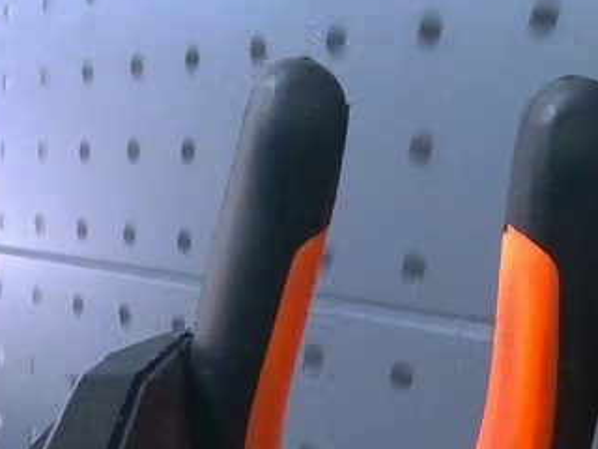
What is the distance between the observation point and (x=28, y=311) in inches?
9.71

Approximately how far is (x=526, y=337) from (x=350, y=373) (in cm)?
8.3

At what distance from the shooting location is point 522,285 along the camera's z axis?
86 mm

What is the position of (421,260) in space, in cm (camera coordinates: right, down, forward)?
(2.6, 0.8, 15.6)

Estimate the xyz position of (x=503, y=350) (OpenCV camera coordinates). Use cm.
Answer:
(2.5, 1.5, 8.8)

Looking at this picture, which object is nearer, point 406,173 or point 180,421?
point 180,421

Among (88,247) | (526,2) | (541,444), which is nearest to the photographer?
(541,444)

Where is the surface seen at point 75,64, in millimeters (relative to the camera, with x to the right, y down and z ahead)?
(-68, -48, 232)

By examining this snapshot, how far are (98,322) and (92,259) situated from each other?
0.063 ft

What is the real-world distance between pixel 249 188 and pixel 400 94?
3.23 inches

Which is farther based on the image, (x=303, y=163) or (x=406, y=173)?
(x=406, y=173)

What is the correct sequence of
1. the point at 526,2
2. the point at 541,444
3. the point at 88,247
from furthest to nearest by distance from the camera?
the point at 88,247 → the point at 526,2 → the point at 541,444

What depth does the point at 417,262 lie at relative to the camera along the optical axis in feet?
0.513

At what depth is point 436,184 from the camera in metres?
0.154

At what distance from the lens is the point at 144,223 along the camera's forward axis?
0.212 metres

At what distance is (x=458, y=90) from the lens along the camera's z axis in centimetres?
15.1

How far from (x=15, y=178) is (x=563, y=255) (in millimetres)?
211

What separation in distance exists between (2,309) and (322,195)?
0.202 meters

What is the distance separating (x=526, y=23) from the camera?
143 mm

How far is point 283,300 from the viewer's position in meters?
0.087

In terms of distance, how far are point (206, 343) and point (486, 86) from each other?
8.8 cm

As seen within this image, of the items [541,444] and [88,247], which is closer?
[541,444]

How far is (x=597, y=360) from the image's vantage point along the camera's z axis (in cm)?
8.6
